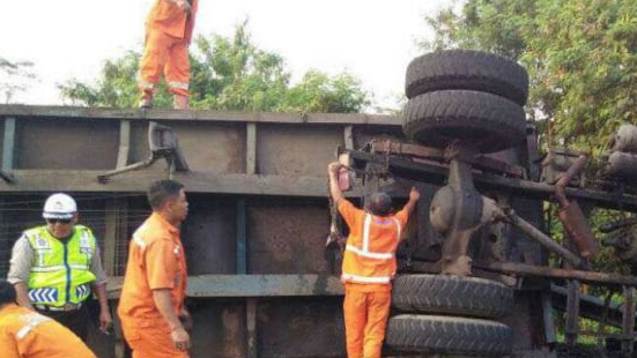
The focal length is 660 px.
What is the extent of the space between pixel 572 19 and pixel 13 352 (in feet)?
27.8

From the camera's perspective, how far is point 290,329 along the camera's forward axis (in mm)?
4701

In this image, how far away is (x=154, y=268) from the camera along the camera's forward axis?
3.27 m

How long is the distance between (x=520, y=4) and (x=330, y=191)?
964 cm

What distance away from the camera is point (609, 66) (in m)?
8.23

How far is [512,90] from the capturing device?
13.6 feet

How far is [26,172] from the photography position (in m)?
4.36

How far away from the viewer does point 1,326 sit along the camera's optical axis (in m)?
2.85

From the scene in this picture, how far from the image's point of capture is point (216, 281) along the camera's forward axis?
14.5 ft

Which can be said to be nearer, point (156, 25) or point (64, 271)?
point (64, 271)

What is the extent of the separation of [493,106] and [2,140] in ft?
10.8

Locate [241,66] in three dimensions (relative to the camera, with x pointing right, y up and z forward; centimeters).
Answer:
(-244, 355, 2100)

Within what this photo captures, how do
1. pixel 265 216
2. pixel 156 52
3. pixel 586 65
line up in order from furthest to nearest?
pixel 586 65 > pixel 156 52 > pixel 265 216

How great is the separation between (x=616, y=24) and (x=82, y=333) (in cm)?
741

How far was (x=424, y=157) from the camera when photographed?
445 centimetres

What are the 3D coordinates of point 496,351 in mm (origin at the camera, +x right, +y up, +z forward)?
(1036, -1006, 3846)

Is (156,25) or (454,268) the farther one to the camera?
(156,25)

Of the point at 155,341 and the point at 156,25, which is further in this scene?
the point at 156,25

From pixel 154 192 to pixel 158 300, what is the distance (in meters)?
0.58

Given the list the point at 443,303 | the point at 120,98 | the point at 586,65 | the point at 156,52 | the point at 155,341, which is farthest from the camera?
the point at 120,98

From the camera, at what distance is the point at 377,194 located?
14.4ft

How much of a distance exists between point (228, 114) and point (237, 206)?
0.68 m

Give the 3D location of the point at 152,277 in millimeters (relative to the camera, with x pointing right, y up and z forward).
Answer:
(-807, -480, 3264)
